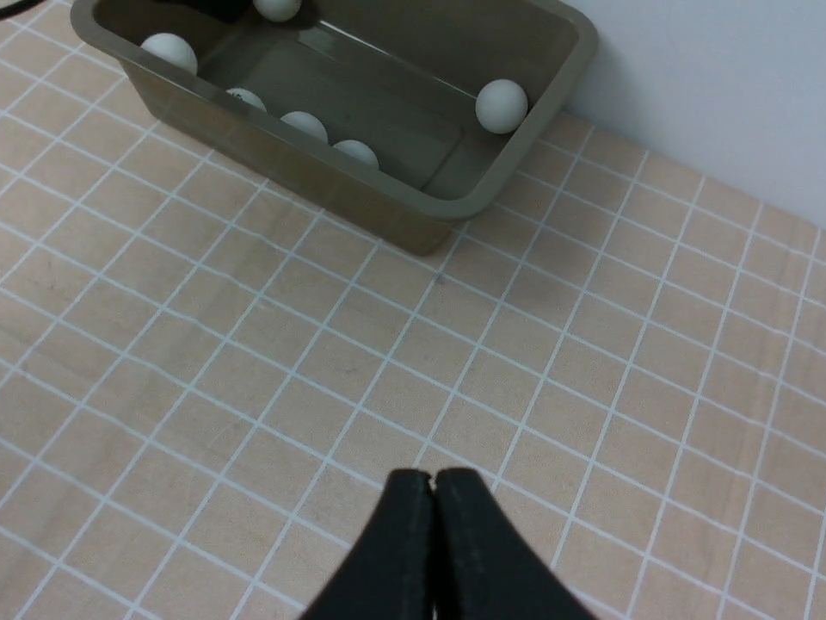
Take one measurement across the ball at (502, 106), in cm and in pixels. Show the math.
Physical size: about 3.9 cm
Endpoints: (502, 79), (502, 133)
Size in the image = 133 - 79 = 54 px
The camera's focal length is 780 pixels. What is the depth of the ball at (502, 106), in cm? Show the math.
Distance from the camera = focal length * physical size / size in the image = 780 * 3.9 / 54 = 56.3 cm
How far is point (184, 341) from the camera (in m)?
0.490
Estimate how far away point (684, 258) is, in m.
0.574
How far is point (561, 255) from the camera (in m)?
0.561
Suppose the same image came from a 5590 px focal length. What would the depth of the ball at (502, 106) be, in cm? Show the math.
Distance from the camera = focal length * physical size / size in the image = 5590 * 3.9 / 54 = 403.7 cm
